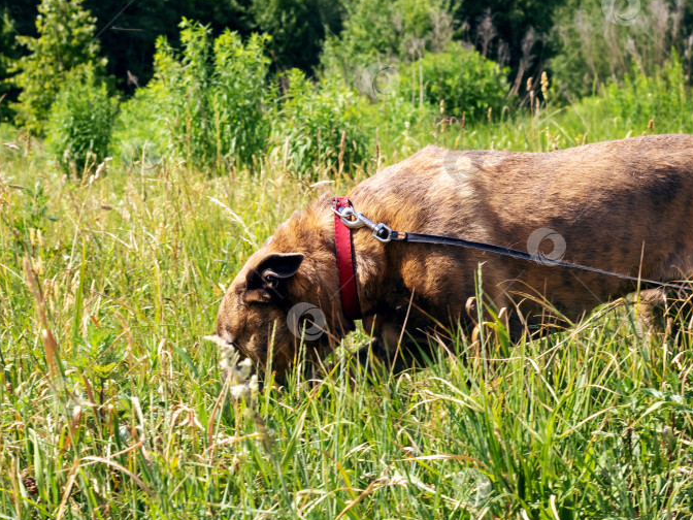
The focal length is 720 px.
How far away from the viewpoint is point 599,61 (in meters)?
35.5

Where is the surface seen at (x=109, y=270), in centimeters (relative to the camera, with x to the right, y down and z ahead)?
(-145, 7, 444)

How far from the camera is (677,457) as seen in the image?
2386mm

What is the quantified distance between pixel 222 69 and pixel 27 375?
5.92 m

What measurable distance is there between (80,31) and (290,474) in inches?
758

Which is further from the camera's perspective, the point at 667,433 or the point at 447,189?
the point at 447,189

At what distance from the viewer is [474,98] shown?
484 inches

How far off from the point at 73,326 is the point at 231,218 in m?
1.43

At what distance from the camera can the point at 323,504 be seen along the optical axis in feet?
7.03

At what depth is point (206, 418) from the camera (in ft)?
8.76

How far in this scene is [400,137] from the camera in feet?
27.8

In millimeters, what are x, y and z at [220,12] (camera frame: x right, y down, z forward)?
(-8021, -15699, 45835)

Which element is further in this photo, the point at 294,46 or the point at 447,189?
the point at 294,46

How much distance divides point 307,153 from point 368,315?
4120 mm

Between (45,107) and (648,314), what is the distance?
60.1 ft

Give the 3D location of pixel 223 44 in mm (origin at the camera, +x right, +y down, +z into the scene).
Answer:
(-1447, -2528, 8479)

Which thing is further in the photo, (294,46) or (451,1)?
(294,46)

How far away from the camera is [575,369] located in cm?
276

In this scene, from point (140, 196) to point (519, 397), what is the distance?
4312mm

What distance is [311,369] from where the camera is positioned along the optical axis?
3421 mm

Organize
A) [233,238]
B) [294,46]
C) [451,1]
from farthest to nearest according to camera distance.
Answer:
[294,46], [451,1], [233,238]

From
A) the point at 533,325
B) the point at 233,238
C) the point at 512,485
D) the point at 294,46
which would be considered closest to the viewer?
the point at 512,485

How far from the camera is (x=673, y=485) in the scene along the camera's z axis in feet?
7.31
